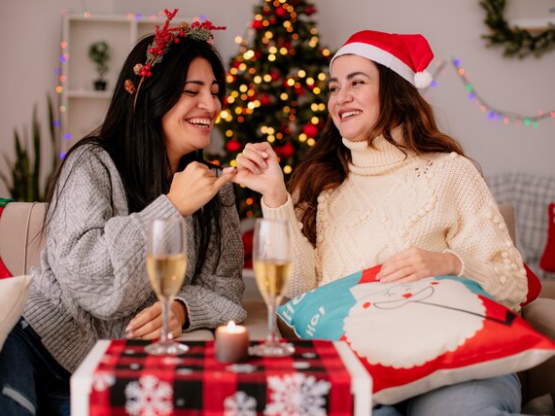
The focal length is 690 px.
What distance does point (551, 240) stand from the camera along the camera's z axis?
12.5 ft

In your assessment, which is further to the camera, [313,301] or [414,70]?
[414,70]

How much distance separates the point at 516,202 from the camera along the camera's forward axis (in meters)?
4.20

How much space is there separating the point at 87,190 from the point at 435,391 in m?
0.92

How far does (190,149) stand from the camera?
1.93m

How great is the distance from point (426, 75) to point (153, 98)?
0.79m

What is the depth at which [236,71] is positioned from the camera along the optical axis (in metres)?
4.29

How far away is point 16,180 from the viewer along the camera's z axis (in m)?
4.19

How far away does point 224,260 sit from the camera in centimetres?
191

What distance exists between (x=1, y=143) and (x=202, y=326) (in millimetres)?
3451

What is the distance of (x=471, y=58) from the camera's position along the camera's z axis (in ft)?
15.5

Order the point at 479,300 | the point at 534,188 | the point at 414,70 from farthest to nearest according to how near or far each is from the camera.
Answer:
the point at 534,188
the point at 414,70
the point at 479,300

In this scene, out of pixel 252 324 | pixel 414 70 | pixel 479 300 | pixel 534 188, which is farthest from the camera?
pixel 534 188

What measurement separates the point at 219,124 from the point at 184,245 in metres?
3.15

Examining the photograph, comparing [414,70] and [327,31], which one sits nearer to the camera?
[414,70]

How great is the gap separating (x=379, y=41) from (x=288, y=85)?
2.15m

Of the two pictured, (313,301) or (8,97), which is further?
(8,97)

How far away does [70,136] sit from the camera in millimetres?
4646

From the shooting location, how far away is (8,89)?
15.3 feet

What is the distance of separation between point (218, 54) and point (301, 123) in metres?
2.25

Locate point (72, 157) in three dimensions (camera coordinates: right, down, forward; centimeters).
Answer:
(-53, -13, 178)

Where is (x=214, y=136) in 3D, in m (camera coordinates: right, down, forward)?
(-0.43, -0.49, 4.77)

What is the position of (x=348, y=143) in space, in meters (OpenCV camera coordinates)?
(0.21, -0.19, 2.04)
